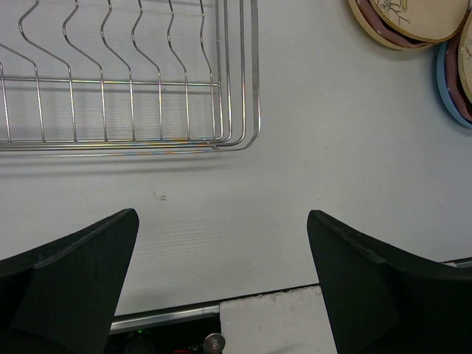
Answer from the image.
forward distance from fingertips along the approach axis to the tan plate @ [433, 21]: 34 centimeters
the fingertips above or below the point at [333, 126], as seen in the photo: below
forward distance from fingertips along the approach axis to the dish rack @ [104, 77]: 21 centimeters
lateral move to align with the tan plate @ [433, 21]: 28 centimeters to the right
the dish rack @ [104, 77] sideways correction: 14 centimeters to the left
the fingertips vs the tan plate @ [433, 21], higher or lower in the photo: lower
